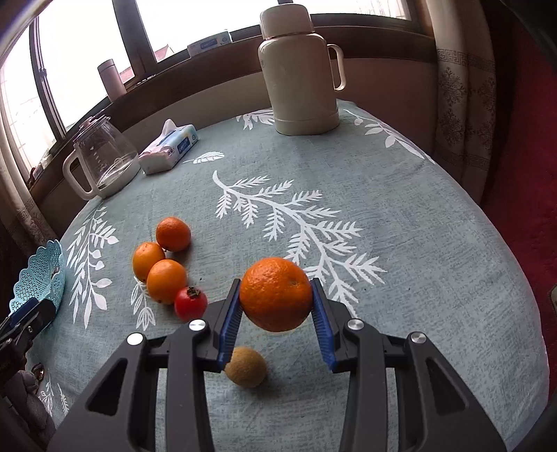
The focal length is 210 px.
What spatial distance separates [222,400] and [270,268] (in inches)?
4.02

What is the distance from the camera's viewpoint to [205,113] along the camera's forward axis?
540 mm

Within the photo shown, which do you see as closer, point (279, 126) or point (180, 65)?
point (279, 126)

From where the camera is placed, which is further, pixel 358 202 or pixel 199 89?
pixel 199 89

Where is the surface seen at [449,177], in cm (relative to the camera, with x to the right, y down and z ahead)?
(20.9, -6.2, 19.0)

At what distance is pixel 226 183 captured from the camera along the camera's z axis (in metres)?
0.278

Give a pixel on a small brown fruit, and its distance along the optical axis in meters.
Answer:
[246,367], 0.106 meters

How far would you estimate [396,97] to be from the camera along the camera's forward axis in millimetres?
546

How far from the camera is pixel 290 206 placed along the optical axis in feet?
0.725

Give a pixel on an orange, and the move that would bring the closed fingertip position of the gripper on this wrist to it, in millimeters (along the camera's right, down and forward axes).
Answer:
(275, 294), offset (-2, -7, -35)

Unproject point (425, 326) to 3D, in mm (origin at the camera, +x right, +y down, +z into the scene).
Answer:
(100, 65, 107)

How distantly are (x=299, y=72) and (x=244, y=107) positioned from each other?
32.8 centimetres

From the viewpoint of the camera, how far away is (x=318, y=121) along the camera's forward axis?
0.325 m

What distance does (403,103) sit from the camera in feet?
1.836

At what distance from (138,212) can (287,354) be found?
311 millimetres

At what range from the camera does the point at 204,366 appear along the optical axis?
0.062m

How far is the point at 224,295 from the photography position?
167 millimetres

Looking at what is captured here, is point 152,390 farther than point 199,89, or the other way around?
point 199,89

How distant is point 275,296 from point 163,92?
66.7 cm

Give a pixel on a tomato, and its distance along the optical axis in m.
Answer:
(190, 303), 0.145 m
